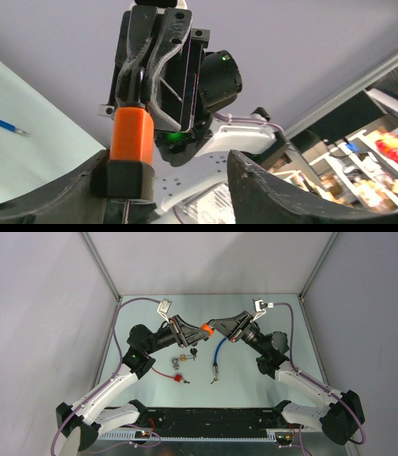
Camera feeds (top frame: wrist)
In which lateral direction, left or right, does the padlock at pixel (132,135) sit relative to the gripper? It's left for the padlock at pixel (132,135).
